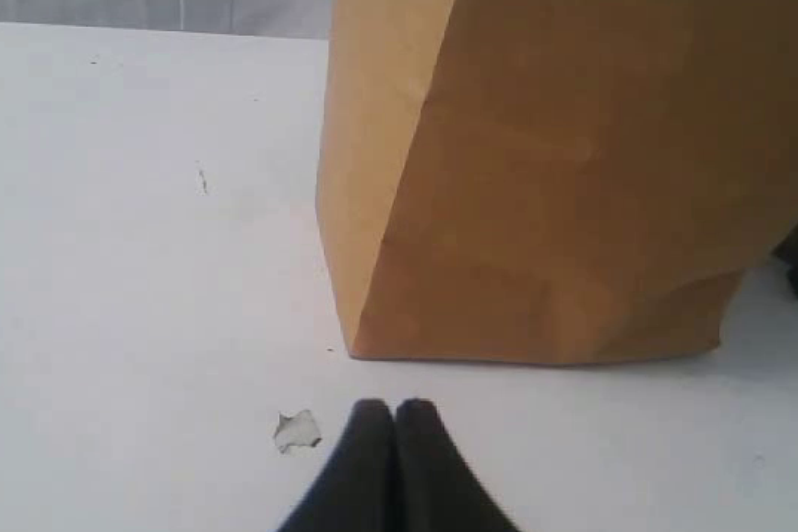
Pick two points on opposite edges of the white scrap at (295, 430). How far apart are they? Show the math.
Physical span ≈ 2.0 cm
Edges: (273, 436), (318, 425)
Span in pixels = √((318 - 273)² + (436 - 425)²) = 46 px
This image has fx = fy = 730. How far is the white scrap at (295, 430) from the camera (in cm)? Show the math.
Distance = focal length × physical span / span in pixels = 730 × 2.0 / 46 = 31.7 cm
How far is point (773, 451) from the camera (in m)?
0.36
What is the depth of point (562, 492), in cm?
31.1
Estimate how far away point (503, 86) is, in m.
0.25
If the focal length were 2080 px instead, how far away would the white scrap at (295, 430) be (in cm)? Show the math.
Distance = focal length × physical span / span in pixels = 2080 × 2.0 / 46 = 90.4 cm
